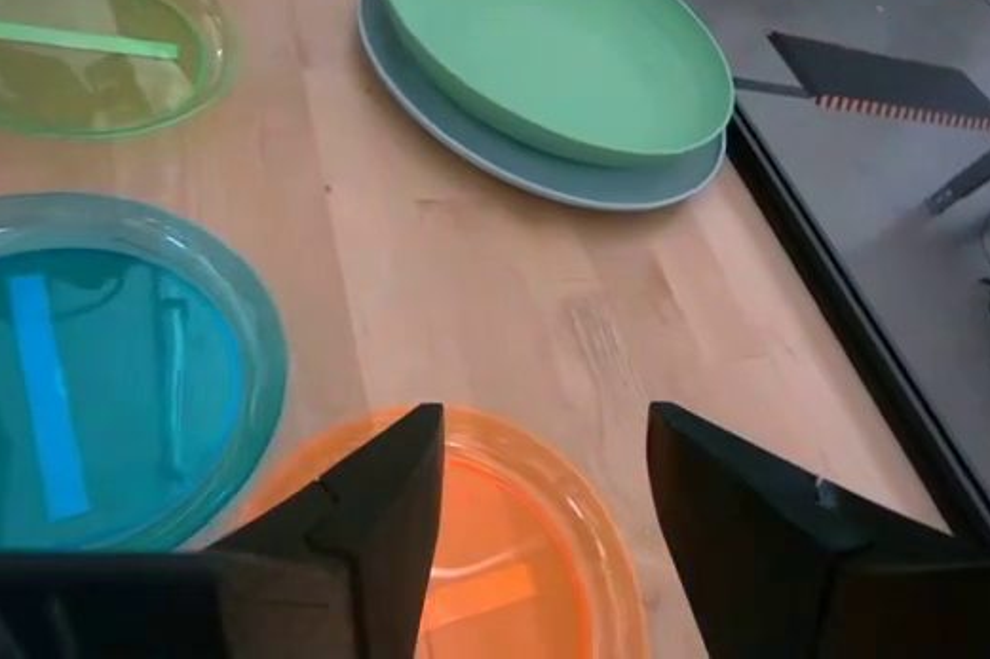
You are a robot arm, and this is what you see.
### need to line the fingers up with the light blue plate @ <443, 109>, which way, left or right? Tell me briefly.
Left, that's it.

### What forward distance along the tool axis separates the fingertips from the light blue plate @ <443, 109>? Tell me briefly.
The light blue plate @ <443, 109>: 10.4 inches.

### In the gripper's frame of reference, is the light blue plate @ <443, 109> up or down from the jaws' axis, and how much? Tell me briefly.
Approximately 1.8 inches up.

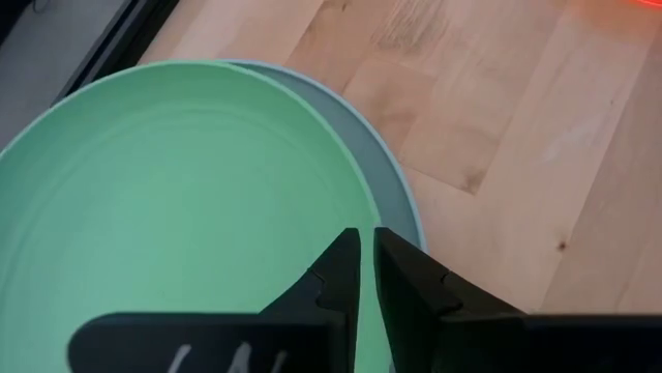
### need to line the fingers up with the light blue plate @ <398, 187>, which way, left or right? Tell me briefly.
Right, that's it.

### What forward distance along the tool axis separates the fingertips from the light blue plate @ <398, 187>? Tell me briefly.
The light blue plate @ <398, 187>: 2.4 inches.

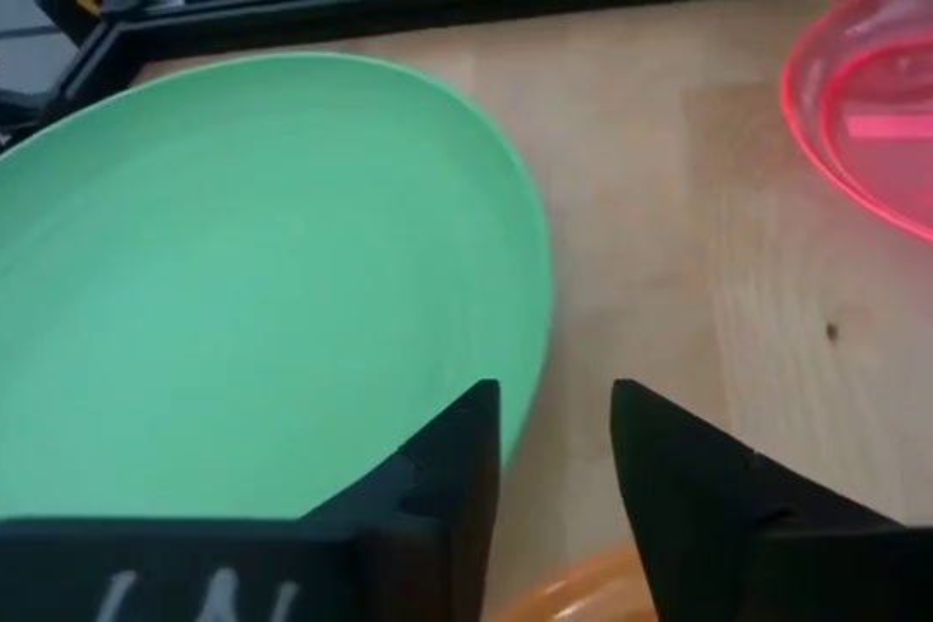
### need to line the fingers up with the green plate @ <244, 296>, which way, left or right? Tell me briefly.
Left, that's it.

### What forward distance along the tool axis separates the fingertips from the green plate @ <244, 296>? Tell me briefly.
The green plate @ <244, 296>: 4.2 inches.

